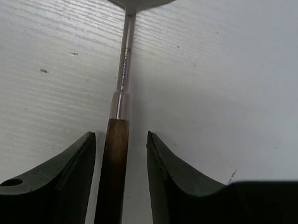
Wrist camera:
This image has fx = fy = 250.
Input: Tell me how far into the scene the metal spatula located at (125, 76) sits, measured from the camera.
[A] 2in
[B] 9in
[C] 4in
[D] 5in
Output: D
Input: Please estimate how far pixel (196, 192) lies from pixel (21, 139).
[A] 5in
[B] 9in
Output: A
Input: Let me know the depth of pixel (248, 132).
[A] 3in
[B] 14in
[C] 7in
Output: C
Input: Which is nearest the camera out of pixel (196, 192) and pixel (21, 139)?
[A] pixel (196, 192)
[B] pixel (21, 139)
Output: A
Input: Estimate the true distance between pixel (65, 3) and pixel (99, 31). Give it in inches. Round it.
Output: 1in
